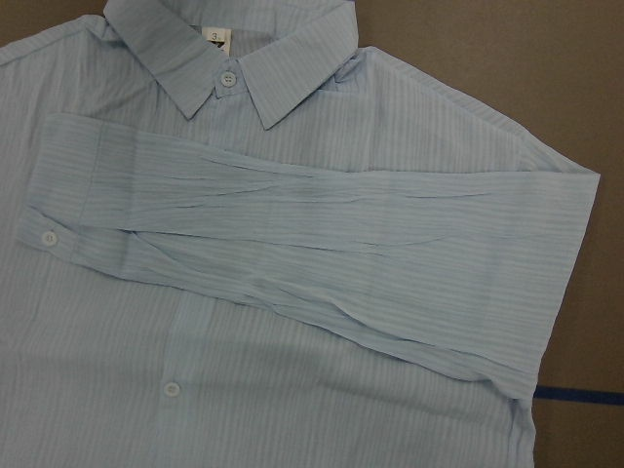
Q1. What's the distance to the surface at (460, 398) from the camera position? I need it in mm. A rough figure will do. Digits only.
A1. 345

Q2. Is the surface at (64, 218) nearer than 200 millimetres to the camera or not?
A2. no

Q3. I want to know how far the surface at (253, 73) is from the camera. I need it in mm. A rough figure will do. Digits only.
A3. 376

Q4. Give the depth of the surface at (121, 134) relative to the camera. I need it in mm. A rough figure will do. Digits only.
A4. 377

